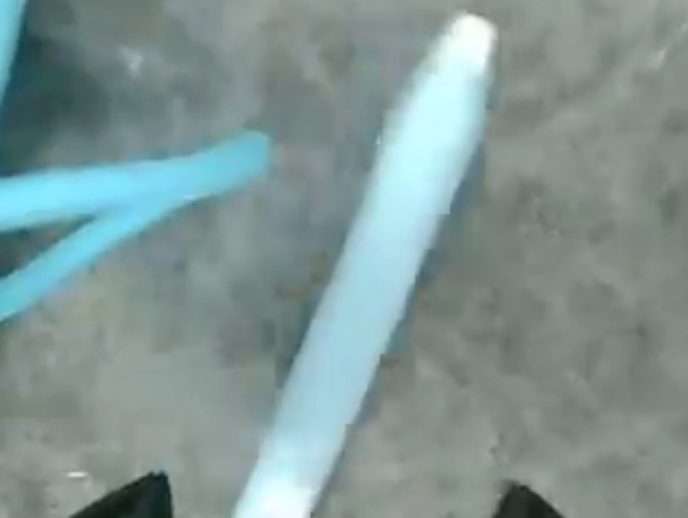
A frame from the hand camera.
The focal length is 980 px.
Question: How far is the surface at x=252, y=492 from where the picture was taken (cm)? No need to be exact.
Answer: 15cm

Question: Could you work out the distance between the surface at x=420, y=357 and the surface at x=158, y=88 (cm)? No need to be exact.
Answer: 5cm

Question: Give the 3D distance separating the light blue pen at pixel x=339, y=377 and the surface at x=5, y=468. Report lengths in cm. No need to be exact.
Answer: 6cm

Question: Give an estimate of the distance between the surface at x=252, y=492 and the surface at x=536, y=145. Report lengths in cm. No need to be exact.
Answer: 7cm

Question: Measure how far the surface at x=516, y=22 and the surface at x=101, y=25 are from each other. Report lengths in cm. No need to be exact.
Answer: 6cm

Question: Estimate the distance from the camera to the light blue pen at pixel x=339, y=377. Report lengths in cm. No need to be exact.
Answer: 14cm

Question: What is the depth value of the surface at x=158, y=88 (cm)? No need to be exact.
Answer: 14cm

Question: Let me know the depth of the surface at x=5, y=468. Report lengths in cm. No need to be exact.
Answer: 15cm

